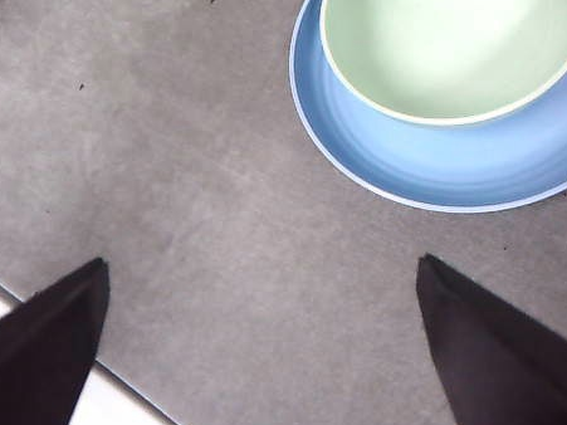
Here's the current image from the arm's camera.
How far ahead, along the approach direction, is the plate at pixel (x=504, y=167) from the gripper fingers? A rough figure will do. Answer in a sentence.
In the gripper's forward direction, the gap from the tips to the plate at pixel (x=504, y=167) measures 18 cm.
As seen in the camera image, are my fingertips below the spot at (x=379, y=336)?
No.
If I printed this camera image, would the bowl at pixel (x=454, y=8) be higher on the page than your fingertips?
Yes.
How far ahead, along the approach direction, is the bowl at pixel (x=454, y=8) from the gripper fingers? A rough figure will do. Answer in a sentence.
In the gripper's forward direction, the gap from the tips to the bowl at pixel (x=454, y=8) measures 26 cm.
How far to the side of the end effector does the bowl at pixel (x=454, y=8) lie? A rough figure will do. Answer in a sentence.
The side offset from the fingertips to the bowl at pixel (x=454, y=8) works out to 12 cm right.
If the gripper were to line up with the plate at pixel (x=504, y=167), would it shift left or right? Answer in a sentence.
With respect to the fingers, the plate at pixel (x=504, y=167) is located on the right.
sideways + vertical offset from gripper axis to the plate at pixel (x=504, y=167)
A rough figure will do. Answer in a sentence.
To center the plate at pixel (x=504, y=167) on the tool axis, the gripper moves 13 cm right and 6 cm down.
